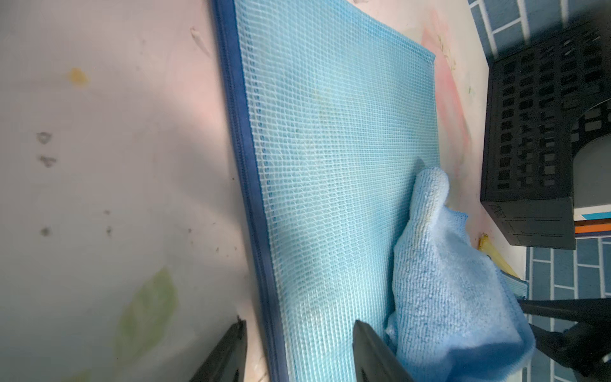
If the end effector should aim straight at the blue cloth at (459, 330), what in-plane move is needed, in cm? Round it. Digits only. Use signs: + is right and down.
(11, 5)
